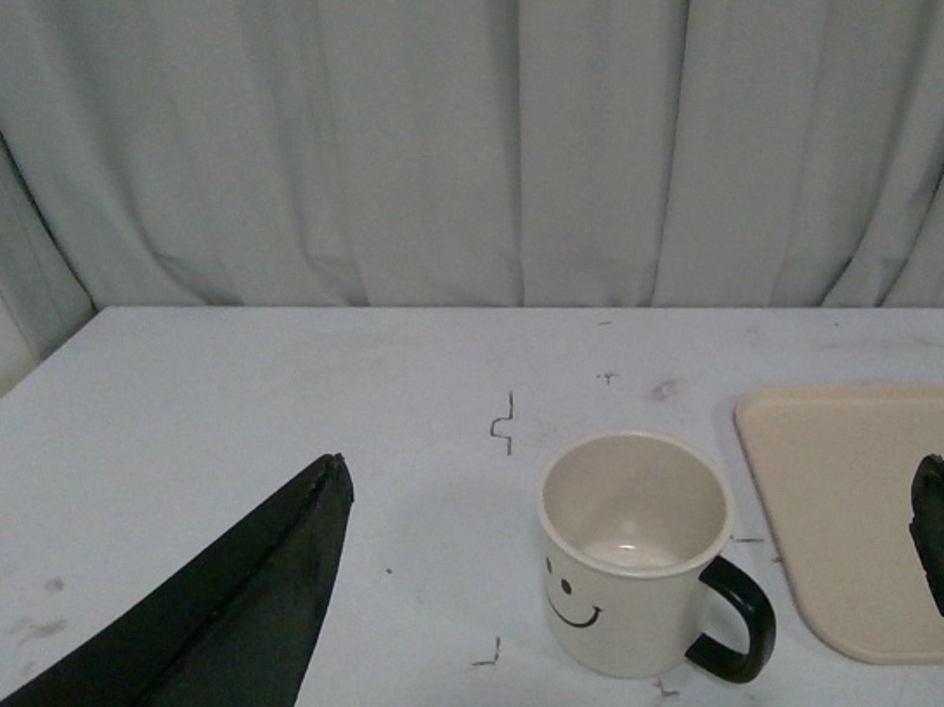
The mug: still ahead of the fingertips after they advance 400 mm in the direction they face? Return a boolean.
False
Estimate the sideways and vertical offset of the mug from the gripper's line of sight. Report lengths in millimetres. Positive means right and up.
+39, -228
